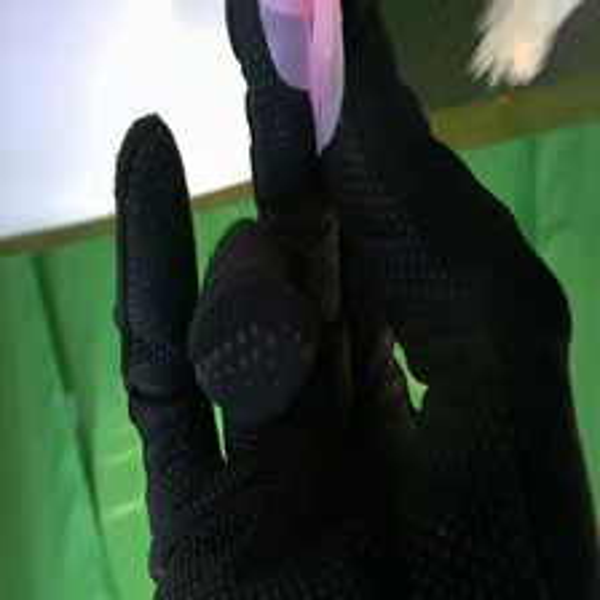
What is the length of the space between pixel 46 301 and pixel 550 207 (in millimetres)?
1338

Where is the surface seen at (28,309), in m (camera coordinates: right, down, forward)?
(-0.630, 0.015, 0.688)

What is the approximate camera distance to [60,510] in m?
0.705

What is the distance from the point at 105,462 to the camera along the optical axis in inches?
28.22

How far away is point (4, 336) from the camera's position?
26.81 inches

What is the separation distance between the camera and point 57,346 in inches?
27.62

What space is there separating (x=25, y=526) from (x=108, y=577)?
191 millimetres

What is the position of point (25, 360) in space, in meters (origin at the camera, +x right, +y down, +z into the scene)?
(-0.639, 0.081, 0.691)

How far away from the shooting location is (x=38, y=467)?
69.7cm

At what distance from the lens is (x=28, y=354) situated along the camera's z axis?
0.692m

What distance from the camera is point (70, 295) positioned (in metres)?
0.698

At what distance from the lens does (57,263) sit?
2.261 feet

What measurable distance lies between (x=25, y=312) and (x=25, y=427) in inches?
5.90

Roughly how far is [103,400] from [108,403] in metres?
0.013

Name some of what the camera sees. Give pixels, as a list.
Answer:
- pink flower (314,54)
